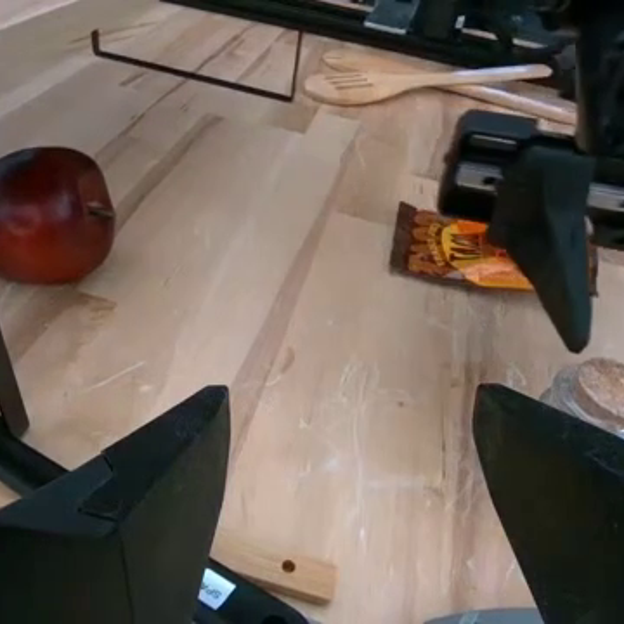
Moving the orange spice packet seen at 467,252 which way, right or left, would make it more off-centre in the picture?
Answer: right
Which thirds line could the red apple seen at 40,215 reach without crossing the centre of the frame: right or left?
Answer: left
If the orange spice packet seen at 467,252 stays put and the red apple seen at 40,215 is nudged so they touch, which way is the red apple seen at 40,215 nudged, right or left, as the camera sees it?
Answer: right
